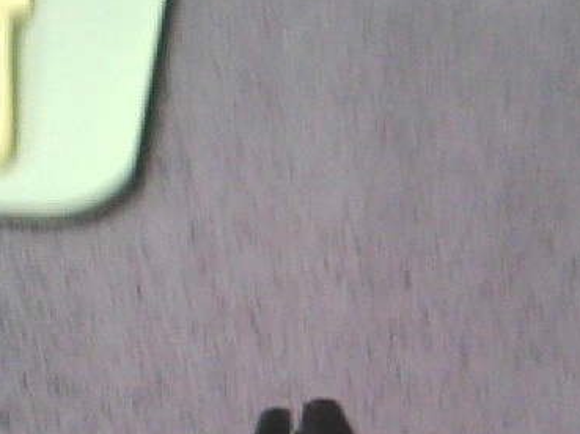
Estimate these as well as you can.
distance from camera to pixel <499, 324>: 31 cm.
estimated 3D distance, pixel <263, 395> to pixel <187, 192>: 11 cm.
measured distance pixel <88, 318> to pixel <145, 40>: 18 cm.
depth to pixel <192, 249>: 33 cm.
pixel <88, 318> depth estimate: 31 cm.
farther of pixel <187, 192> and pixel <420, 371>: Pixel <187, 192>.
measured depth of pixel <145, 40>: 42 cm.
